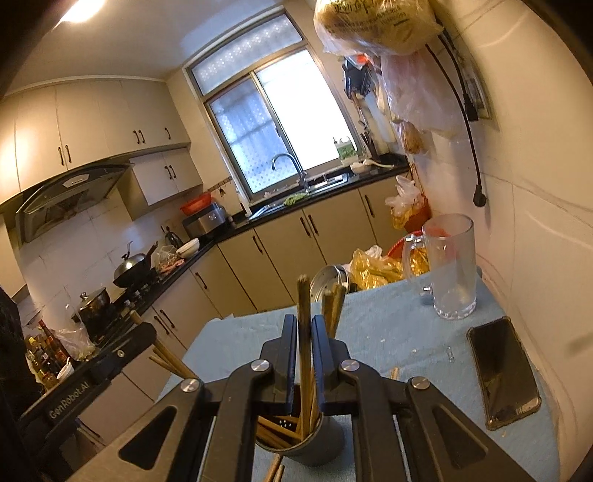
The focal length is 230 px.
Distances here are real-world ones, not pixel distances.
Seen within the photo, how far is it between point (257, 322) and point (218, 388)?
47.6cm

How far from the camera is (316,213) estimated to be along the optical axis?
1.366m

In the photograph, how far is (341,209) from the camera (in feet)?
4.344

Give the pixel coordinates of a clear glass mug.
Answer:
(450, 267)

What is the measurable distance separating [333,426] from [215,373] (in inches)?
12.11

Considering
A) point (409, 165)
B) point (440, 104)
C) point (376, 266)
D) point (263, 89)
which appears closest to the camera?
point (440, 104)

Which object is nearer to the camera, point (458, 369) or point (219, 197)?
point (458, 369)

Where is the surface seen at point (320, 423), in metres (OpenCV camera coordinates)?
(0.017, 0.144, 0.165)

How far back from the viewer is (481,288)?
12.21 inches

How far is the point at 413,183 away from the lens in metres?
0.949

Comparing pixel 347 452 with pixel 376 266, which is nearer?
pixel 347 452

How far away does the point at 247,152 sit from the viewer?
1928 mm

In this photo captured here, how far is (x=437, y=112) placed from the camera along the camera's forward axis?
1.166ft

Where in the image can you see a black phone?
(504, 371)

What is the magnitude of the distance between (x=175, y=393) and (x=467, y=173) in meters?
0.680

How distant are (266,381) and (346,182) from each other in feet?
4.470

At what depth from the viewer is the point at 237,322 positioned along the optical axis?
1.841 ft

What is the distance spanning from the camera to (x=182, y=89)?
154.2 cm

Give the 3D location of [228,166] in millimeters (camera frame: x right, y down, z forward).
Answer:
(-660, -864, 1867)
